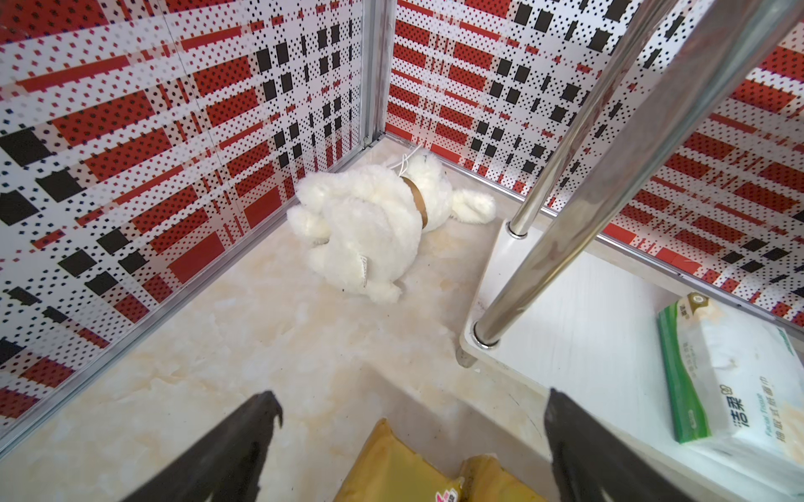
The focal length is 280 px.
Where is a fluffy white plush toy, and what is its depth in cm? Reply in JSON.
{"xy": [364, 213], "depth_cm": 29.3}
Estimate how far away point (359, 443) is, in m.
0.273
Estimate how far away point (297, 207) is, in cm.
35.6
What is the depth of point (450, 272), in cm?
40.8
